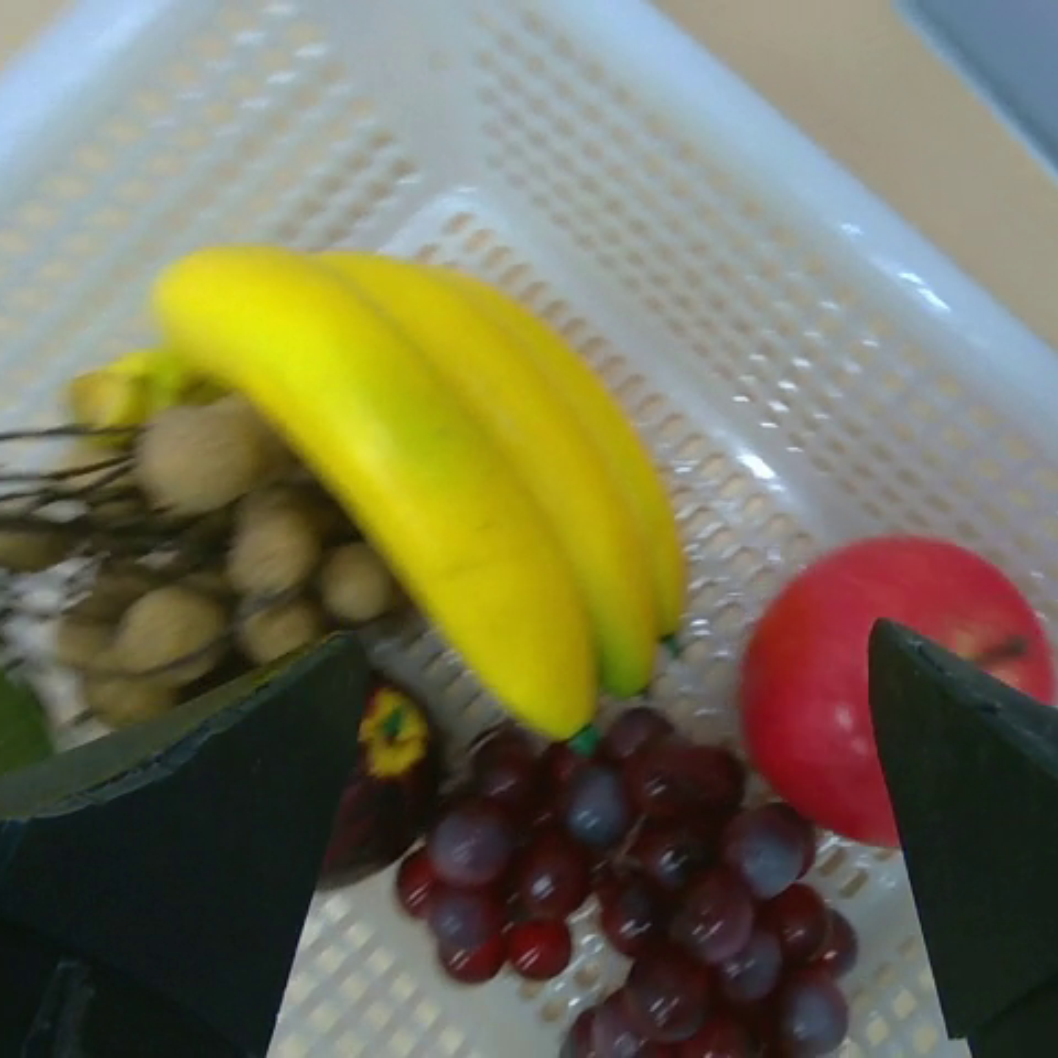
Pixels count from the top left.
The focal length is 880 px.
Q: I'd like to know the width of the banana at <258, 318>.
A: About 3.5 centimeters.
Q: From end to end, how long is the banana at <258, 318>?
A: About 13.6 centimeters.
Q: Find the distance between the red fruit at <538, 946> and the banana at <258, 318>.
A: About 17.4 centimeters.
